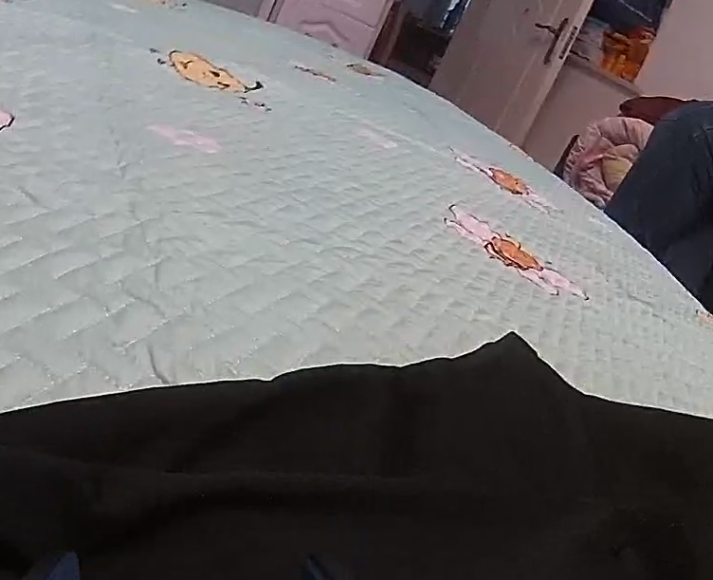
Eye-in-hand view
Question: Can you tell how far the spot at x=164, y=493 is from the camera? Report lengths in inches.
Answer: 6.1

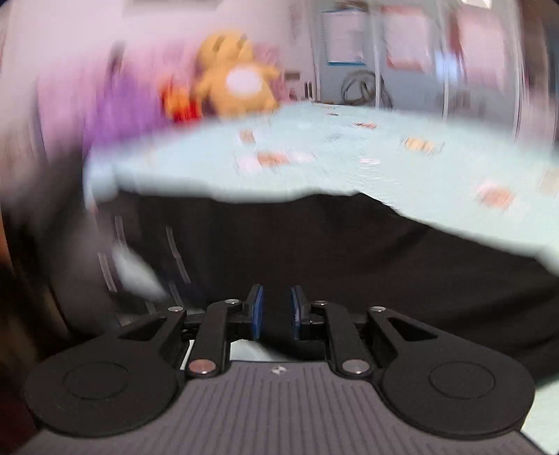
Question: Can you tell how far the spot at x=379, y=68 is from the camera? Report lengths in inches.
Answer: 79.9

